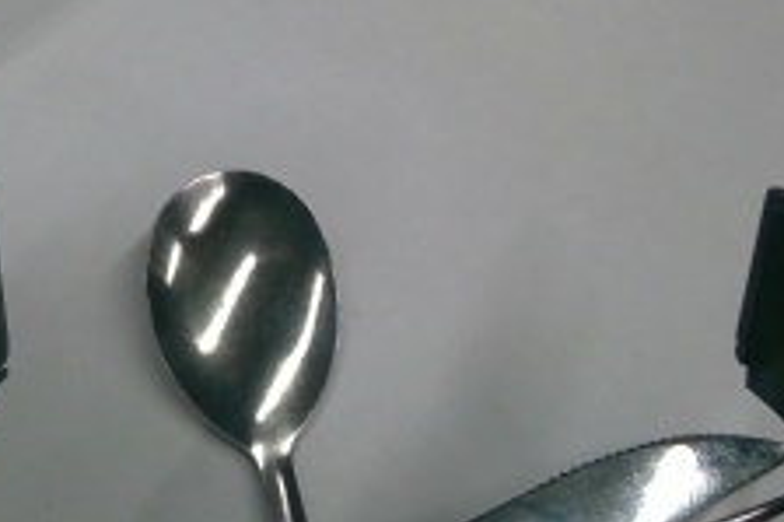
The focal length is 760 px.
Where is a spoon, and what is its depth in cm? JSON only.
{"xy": [243, 292], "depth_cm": 14.0}
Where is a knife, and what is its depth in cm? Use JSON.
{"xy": [607, 506], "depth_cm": 12.7}
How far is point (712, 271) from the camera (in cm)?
16.6
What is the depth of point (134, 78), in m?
0.187
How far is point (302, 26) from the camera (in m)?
0.205
